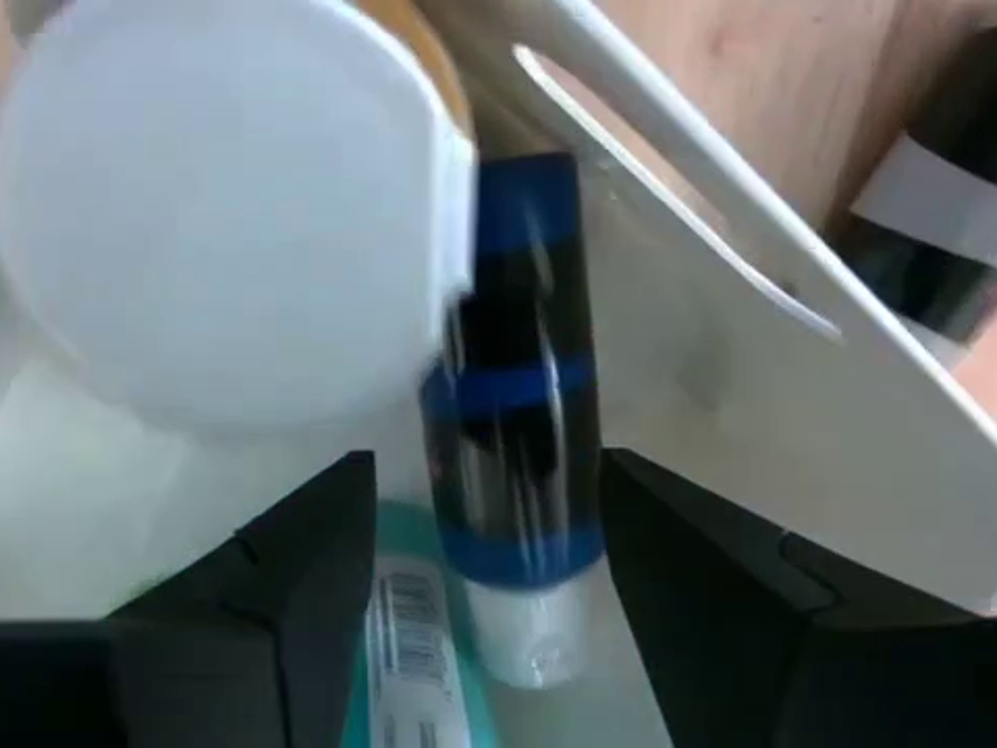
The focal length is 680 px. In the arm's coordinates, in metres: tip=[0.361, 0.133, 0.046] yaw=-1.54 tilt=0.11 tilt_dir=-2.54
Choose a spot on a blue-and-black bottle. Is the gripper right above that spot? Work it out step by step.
Blue-and-black bottle: pixel (505, 478)
Going straight down, the gripper lands at: (499, 458)
Gap right in the image ≈ 0.001 m
Gap up in the image ≈ -0.004 m
Image right, in the arm's axes = (cos(yaw), sin(yaw)) = (cos(-1.54), sin(-1.54)) = (0.031, -1.000)
Image up, in the arm's axes = (-sin(yaw), cos(yaw)) = (1.000, 0.031)
Move = gap right × image right + gap up × image up = 0.001 × (0.031, -1.000) + (-0.004) × (1.000, 0.031) = (-0.004, -0.001) m
Goal = tip + move = (0.361, 0.133) + (-0.004, -0.001) = (0.357, 0.132) m
Distance to move = √((-0.004)² + (-0.001)²) = 0.004 m
Lined up (within 0.02 m)? 0.004 < 0.02, so yes
